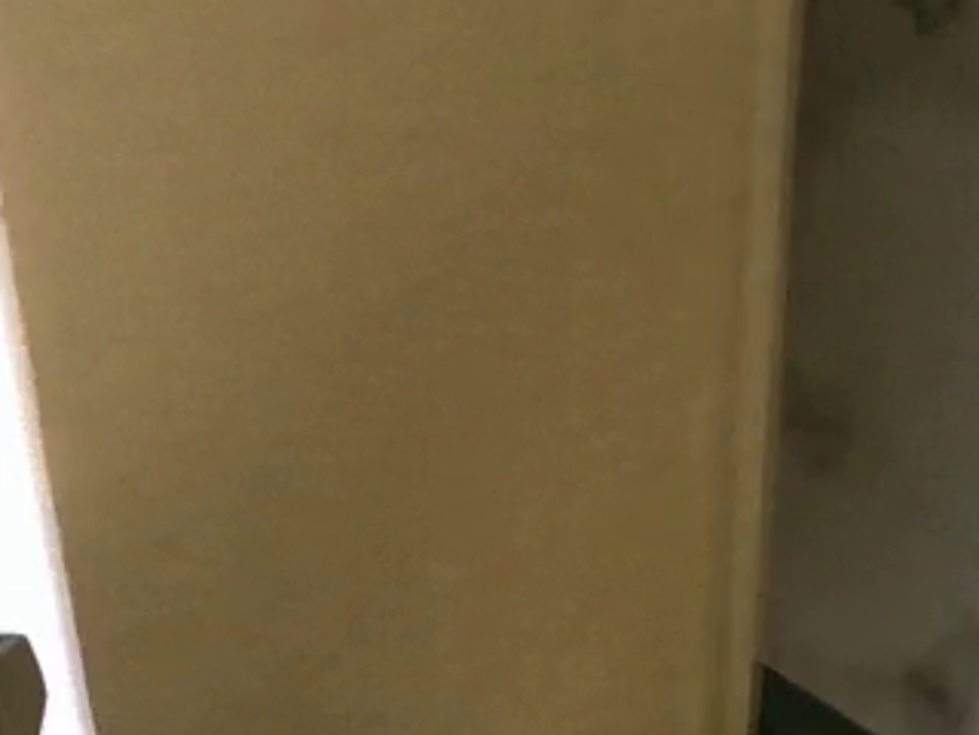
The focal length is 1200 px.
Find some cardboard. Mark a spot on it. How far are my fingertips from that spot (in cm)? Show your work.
Where the fingertips would meet: at (350, 666), depth ≈ 14.9 cm
Cardboard: at (383, 71), depth ≈ 9.2 cm
Ahead = object depth - fingertip depth = 9.2 - 14.9 = -5.7 cm
Right of the fingertips ≈ 0.5 cm
Down from the fingertips ≈ -5.3 cm
Distance = √(ahead² + right² + down²) = √((-5.7)² + 0.5² + (-5.3)²) = 7.8 cm
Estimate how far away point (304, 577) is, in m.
0.11
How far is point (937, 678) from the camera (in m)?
0.16
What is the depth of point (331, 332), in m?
0.10
